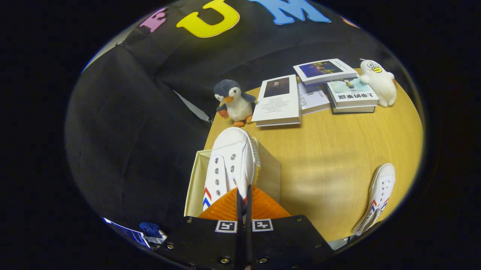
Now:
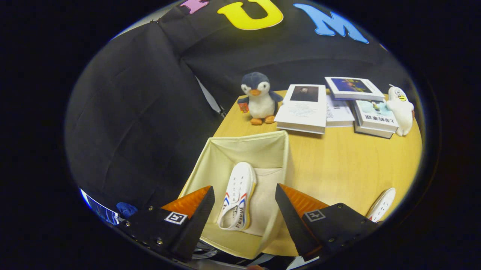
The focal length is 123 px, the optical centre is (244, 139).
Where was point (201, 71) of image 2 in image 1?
[179, 86]
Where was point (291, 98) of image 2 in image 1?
[265, 95]
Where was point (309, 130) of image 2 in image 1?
[286, 122]
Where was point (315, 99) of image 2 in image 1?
[287, 91]
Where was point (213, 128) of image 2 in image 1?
[204, 138]
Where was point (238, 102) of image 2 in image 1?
[218, 110]
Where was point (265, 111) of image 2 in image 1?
[243, 114]
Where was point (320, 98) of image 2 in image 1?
[291, 89]
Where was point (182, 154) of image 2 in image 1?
[184, 167]
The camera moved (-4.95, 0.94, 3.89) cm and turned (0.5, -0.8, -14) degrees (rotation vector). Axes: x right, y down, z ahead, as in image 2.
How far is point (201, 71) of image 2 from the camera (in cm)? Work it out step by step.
In image 1: (179, 86)
Lens distortion: too large to triangulate
Depth by eye ≈ 74.3 cm
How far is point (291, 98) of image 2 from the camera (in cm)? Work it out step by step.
In image 1: (265, 95)
Lens distortion: too large to triangulate
Depth by eye ≈ 44.5 cm
